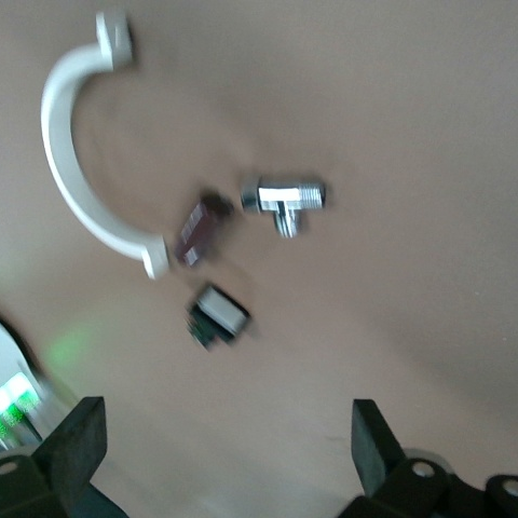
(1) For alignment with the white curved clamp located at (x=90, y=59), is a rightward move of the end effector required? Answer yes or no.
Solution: no
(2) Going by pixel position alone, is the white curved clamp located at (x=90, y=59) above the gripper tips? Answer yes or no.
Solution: yes
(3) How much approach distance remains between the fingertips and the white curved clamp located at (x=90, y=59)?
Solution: approximately 14.5cm
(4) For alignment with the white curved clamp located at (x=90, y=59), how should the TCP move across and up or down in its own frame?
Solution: left 10.6cm, up 19.4cm
